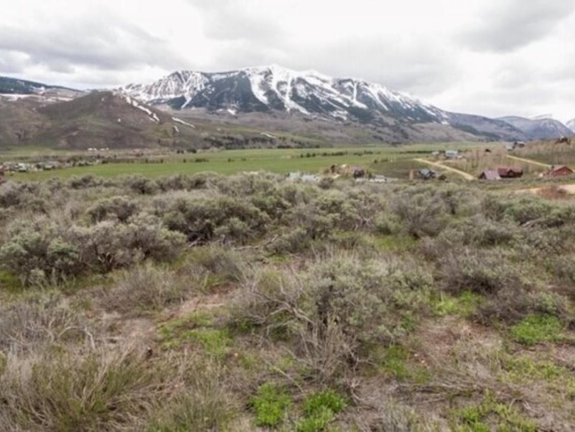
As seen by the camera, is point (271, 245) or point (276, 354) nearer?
point (276, 354)

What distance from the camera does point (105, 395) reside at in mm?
3482

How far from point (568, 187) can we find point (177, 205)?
3169 centimetres

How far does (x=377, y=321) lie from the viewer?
15.9ft

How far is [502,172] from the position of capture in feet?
161

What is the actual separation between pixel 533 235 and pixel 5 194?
19278 millimetres

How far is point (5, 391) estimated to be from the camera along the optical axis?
350cm

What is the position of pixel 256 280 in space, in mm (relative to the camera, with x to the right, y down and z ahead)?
(-472, 1006, 5769)

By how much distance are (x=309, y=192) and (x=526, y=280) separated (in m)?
8.99

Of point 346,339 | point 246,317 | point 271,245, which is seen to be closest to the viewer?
point 346,339

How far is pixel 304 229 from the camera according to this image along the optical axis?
373 inches

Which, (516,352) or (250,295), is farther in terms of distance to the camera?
(250,295)

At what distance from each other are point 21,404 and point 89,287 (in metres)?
3.78

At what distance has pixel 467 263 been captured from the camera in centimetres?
654

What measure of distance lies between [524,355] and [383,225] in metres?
6.03

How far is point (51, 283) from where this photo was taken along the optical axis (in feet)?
23.2

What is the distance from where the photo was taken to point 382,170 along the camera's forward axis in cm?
6405

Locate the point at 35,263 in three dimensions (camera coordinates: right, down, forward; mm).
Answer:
(-4824, 902, 7262)

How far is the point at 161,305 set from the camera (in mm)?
6067

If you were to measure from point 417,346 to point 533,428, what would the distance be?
1.54 m

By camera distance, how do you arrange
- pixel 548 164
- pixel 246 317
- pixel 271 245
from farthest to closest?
1. pixel 548 164
2. pixel 271 245
3. pixel 246 317

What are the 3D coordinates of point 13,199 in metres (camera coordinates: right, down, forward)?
(-11.51, -0.69, 15.96)

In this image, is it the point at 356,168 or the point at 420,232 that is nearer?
the point at 420,232
